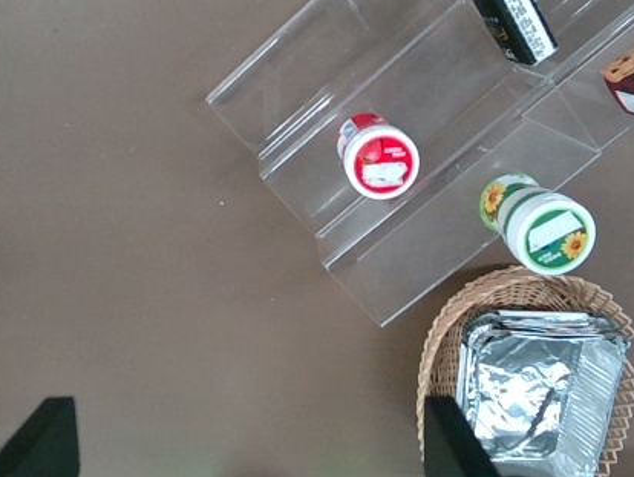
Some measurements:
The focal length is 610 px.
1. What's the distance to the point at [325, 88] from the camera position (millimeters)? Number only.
572
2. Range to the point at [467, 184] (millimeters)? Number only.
552
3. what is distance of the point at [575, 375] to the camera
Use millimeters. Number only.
660
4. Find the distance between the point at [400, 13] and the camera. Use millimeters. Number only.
553
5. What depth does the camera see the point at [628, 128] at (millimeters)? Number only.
533
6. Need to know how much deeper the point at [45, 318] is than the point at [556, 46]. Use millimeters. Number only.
145
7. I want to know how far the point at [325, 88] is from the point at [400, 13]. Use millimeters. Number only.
97
